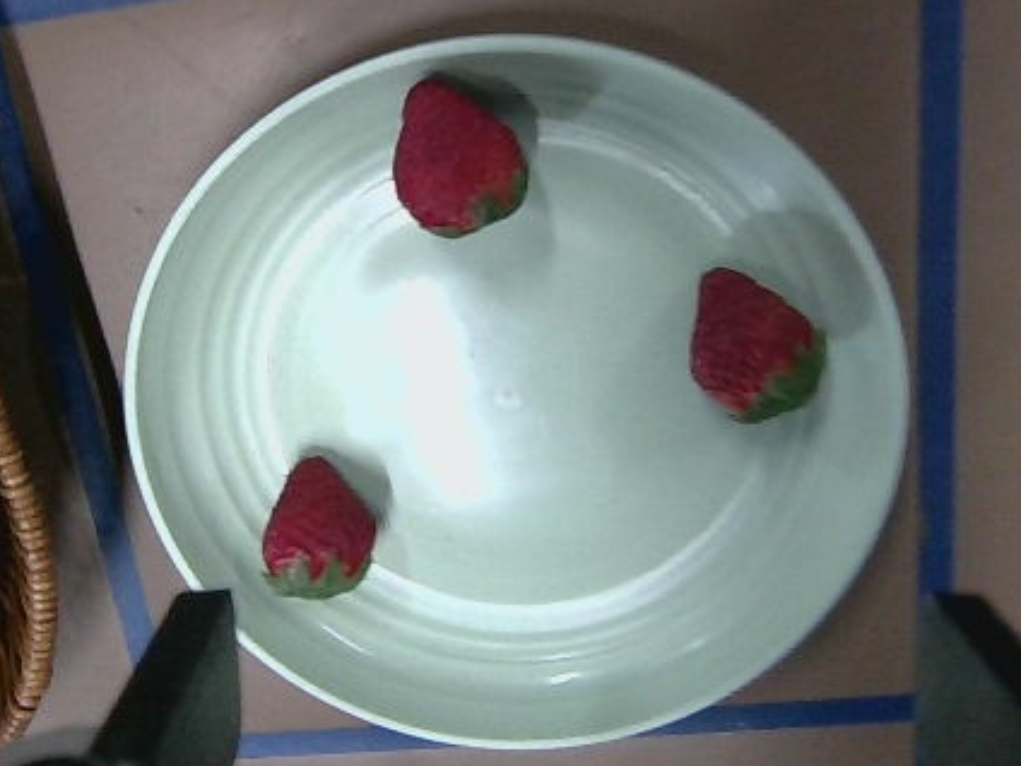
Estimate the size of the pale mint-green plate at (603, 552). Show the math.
True span ~ 19.4 cm
Opposite edges: (126, 391), (906, 391)
Span in pixels = 906 - 126 = 780 px
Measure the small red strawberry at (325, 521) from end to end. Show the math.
True span ~ 3.2 cm
Opposite edges: (301, 595), (340, 476)
Span in pixels = sqrt((340 - 301)**2 + (595 - 476)**2) = 125 px
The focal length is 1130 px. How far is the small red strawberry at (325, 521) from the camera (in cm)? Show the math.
Depth = focal length * true span / span in pixels = 1130 * 3.2 / 125 = 28.9 cm
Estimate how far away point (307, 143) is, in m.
0.272
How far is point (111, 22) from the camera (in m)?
0.282
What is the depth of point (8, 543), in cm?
30.9
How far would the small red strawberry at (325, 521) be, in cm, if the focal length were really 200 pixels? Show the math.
Depth = focal length * true span / span in pixels = 200 * 3.2 / 125 = 5.1 cm
